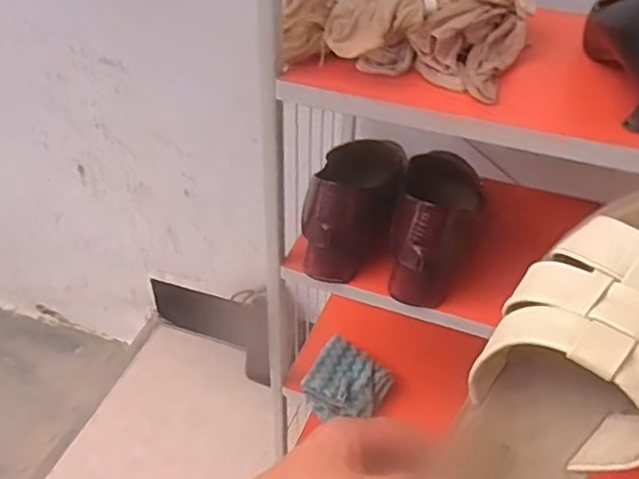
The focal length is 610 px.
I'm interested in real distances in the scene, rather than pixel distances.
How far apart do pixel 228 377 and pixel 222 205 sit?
0.965 feet

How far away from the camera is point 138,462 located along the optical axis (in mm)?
913

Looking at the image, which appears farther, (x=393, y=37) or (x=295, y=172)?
(x=295, y=172)

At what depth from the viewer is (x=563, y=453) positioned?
32.0 centimetres

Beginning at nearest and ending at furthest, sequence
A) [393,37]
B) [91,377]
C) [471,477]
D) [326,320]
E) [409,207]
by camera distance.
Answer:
[471,477], [393,37], [409,207], [326,320], [91,377]

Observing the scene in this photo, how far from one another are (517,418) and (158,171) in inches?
28.87

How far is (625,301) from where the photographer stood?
0.299m

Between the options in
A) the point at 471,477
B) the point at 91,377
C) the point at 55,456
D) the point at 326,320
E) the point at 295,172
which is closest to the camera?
the point at 471,477

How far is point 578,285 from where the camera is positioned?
0.313 m

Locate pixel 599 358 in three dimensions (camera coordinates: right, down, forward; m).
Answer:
(0.124, 0.053, 0.280)

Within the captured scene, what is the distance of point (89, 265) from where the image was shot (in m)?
1.141

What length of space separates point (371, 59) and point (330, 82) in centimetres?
3.8

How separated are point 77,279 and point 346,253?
2.696 feet

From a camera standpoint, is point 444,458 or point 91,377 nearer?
point 444,458

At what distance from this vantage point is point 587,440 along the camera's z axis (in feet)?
1.047

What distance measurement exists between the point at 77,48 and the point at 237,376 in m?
0.563

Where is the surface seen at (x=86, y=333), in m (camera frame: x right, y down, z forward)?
(-0.503, 0.204, 1.269)

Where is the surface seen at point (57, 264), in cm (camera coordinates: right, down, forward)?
(-52.8, 5.0, 118.9)

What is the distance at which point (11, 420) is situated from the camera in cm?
111.4

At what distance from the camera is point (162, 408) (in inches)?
38.62

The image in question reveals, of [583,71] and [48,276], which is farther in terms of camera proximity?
[48,276]

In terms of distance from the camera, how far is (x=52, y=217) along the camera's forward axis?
1104 mm

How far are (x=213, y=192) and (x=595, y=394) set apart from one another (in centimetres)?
70.4
